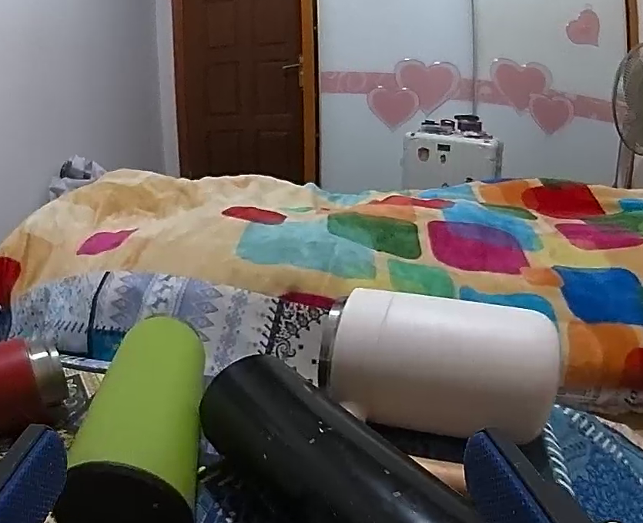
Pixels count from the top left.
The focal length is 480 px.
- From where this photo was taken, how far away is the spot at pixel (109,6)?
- 2.03 m.
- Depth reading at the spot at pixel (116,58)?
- Estimated at 2.17 m.
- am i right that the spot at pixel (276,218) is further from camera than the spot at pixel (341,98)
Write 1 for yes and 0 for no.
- 0
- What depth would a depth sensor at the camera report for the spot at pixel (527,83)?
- Roughly 1.87 m.
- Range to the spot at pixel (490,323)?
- Around 0.26 m.
